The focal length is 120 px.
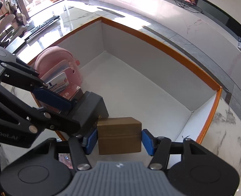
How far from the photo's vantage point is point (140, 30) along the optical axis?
3.581ft

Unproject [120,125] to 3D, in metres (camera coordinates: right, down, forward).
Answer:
(0.000, 0.031, 0.137)

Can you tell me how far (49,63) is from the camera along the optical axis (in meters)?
0.191

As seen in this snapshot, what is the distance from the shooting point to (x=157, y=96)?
0.909 feet

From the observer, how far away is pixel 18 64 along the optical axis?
12.0 centimetres

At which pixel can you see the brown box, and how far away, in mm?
(119,136), 137 mm

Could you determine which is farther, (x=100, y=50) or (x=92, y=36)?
(x=100, y=50)

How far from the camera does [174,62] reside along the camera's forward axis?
0.206m

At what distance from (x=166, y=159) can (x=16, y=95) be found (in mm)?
421

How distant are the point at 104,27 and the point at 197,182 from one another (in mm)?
325

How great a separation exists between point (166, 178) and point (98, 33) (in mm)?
325

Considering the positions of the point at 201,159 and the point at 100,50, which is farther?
the point at 100,50

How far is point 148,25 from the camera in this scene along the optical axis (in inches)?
45.09

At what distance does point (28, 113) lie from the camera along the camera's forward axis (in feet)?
0.284

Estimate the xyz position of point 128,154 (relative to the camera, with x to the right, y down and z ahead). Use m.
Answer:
(0.016, 0.111, 0.225)

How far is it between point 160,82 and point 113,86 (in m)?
0.111

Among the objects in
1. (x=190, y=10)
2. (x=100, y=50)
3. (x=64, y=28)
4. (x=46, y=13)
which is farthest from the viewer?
(x=46, y=13)

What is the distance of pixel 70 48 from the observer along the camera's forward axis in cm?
25.1
